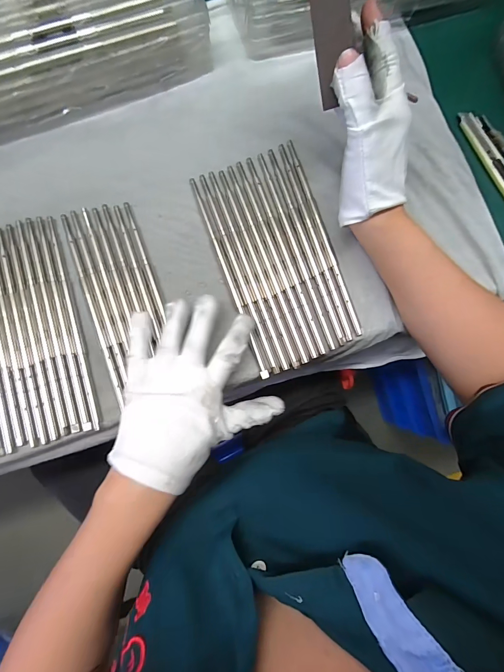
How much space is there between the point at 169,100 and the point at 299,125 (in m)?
0.141

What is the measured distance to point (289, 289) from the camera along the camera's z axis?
326mm

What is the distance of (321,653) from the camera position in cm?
16.1

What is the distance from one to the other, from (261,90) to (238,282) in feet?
0.686

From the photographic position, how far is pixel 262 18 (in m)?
0.334

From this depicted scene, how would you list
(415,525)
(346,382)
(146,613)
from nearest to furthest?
(415,525), (146,613), (346,382)

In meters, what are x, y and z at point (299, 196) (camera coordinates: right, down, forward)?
(0.048, -0.143, 0.339)

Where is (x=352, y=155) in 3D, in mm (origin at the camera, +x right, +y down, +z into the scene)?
(76, -136, 250)

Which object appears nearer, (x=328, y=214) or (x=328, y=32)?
(x=328, y=32)

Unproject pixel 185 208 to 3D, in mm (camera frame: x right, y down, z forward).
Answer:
(-68, -131, 340)

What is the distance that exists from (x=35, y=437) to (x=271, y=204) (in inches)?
12.50

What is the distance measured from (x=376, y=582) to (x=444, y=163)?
1.224 ft

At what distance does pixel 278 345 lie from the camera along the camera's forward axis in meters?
0.320

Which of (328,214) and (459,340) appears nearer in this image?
(459,340)

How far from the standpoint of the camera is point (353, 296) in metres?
0.334

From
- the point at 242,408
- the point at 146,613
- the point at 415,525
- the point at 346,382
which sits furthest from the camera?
the point at 346,382

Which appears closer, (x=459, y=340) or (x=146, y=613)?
(x=146, y=613)

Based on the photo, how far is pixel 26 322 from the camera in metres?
0.317

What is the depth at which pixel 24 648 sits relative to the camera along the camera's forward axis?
0.238 meters

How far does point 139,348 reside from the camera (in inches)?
11.28

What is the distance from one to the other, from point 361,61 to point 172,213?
0.203 metres

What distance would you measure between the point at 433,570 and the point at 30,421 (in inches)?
12.94

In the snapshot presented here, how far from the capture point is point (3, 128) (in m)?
0.328
